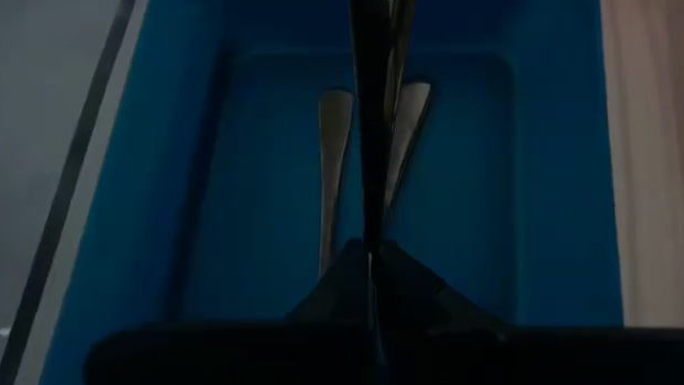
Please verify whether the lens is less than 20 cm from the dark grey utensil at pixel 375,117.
Yep.
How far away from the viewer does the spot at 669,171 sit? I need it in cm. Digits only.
16.5
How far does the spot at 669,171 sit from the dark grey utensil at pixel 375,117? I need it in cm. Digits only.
17.3
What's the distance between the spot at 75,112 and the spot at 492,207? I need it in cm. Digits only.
25.5
